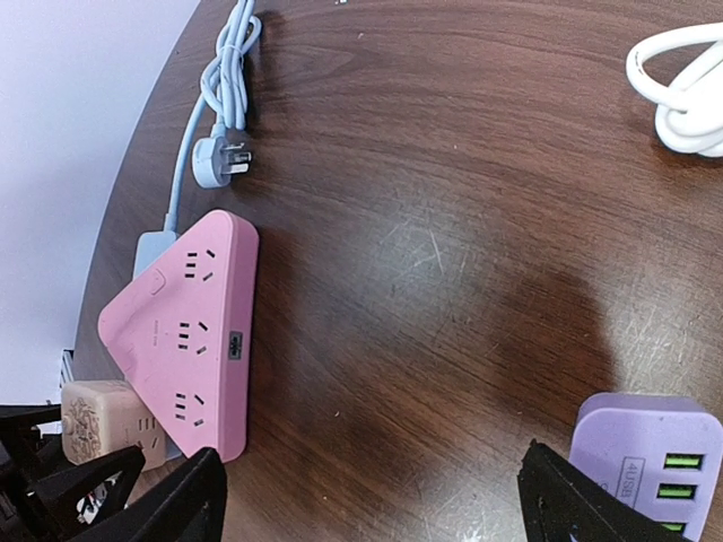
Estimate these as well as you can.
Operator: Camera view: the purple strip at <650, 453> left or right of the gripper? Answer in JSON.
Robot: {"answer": "right"}
